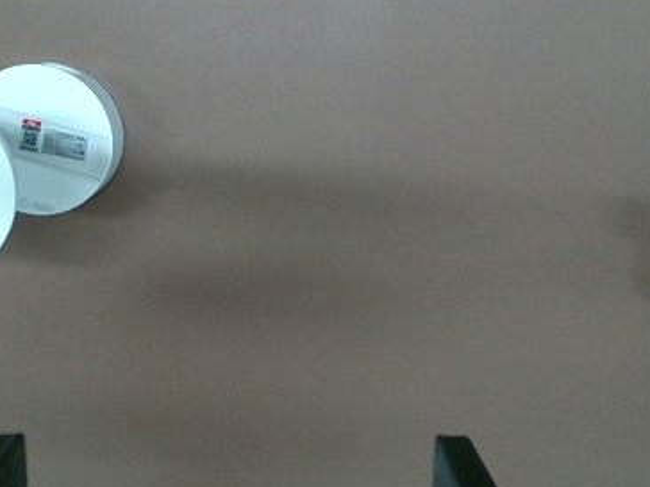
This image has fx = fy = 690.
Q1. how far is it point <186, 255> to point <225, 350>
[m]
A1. Best guess: 0.091 m.

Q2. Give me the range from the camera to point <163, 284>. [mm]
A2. That's 584 mm.

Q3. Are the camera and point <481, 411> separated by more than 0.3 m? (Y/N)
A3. Y

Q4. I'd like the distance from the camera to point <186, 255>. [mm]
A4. 578 mm or so.

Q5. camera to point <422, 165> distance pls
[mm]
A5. It's roughly 571 mm from the lens.

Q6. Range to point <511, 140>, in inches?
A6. The camera is 22.4 in from point <511, 140>.

